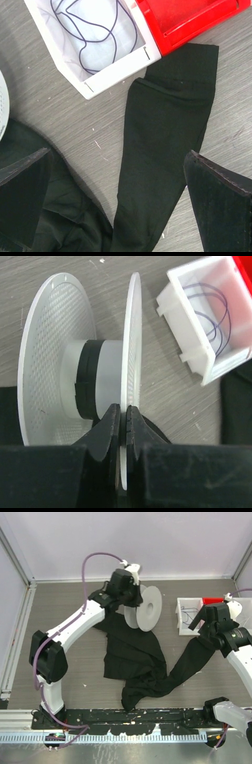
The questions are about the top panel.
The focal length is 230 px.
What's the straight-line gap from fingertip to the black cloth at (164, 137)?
0.191 meters
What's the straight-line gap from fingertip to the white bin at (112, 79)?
0.185 meters
